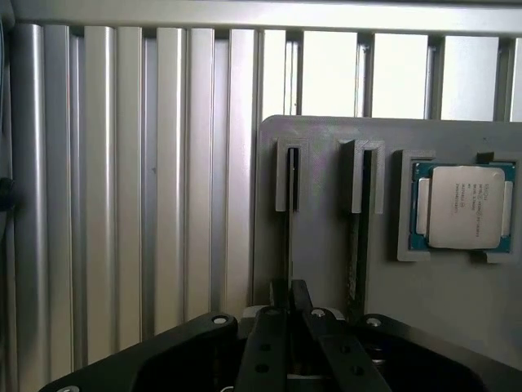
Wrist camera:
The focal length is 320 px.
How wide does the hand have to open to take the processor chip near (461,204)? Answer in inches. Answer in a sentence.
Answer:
The breadth of the processor chip near (461,204) is about 2.0 inches.
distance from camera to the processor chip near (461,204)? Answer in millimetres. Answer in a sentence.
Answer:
Along the camera's viewing axis, the processor chip near (461,204) is 161 millimetres out.
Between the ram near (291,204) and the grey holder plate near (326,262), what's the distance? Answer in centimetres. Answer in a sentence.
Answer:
The direct distance between the ram near (291,204) and the grey holder plate near (326,262) works out to 4.5 centimetres.
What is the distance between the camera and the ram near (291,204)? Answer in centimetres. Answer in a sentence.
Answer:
The distance from the camera to the ram near (291,204) is 15.4 centimetres.
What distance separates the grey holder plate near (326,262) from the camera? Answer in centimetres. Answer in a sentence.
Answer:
In this image, the depth of the grey holder plate near (326,262) is roughly 17.7 centimetres.
